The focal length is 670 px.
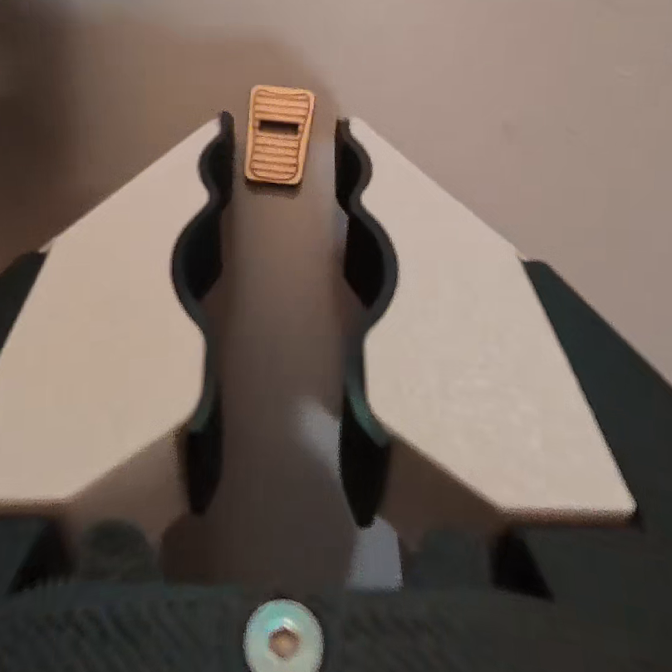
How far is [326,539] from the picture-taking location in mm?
151

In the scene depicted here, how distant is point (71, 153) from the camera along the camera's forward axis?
0.147 metres

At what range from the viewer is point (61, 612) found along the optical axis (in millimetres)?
57

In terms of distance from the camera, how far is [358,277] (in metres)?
0.110

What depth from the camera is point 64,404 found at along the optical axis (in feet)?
0.244

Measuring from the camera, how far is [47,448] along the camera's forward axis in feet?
0.231

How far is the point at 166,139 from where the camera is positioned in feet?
0.488

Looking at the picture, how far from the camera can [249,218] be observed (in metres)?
0.150

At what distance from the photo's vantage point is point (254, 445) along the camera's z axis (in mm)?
150
